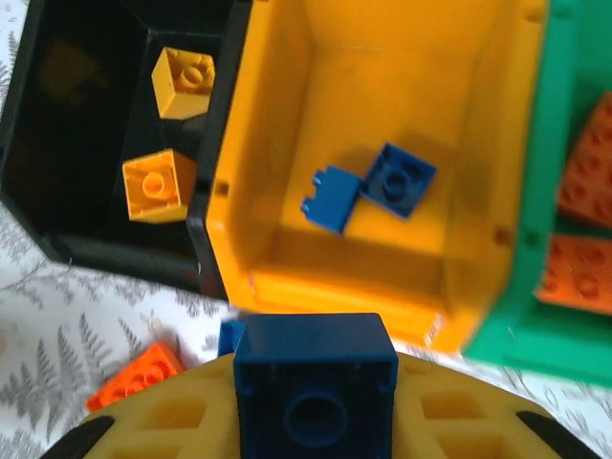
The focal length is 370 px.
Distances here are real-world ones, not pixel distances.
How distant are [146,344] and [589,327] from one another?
25.1 centimetres

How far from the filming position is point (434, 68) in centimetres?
22.3

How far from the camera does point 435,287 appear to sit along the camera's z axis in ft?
0.692

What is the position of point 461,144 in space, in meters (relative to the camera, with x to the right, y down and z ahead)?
(0.087, -0.048, 0.213)

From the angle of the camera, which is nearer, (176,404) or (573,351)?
(176,404)

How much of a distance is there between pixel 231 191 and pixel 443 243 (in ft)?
0.409

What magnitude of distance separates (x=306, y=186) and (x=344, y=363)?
169 millimetres

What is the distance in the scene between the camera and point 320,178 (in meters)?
0.197

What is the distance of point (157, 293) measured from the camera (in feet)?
0.809

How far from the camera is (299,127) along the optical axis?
23.3 cm

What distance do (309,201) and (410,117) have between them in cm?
8.4

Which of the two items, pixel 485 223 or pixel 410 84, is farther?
pixel 410 84

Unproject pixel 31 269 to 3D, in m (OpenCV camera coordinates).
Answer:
(-0.200, 0.029, 0.266)

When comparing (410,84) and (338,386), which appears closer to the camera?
(338,386)

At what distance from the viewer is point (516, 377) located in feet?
0.669

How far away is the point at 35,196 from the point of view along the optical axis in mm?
200

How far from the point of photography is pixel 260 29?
0.535ft
